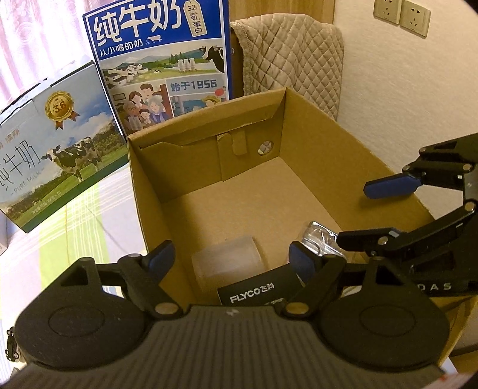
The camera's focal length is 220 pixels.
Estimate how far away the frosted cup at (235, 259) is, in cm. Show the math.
Real size ≈ 8.8 cm
Edge pixels: (195, 285), (257, 245)
Size in the image = √((257 - 195)² + (285 - 245)²) = 74 px
Distance = focal length · real size / size in the image = 220 · 8.8 / 74 = 26.2 cm
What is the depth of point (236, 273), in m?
0.243
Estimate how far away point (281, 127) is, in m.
0.318
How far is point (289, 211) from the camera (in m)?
0.302
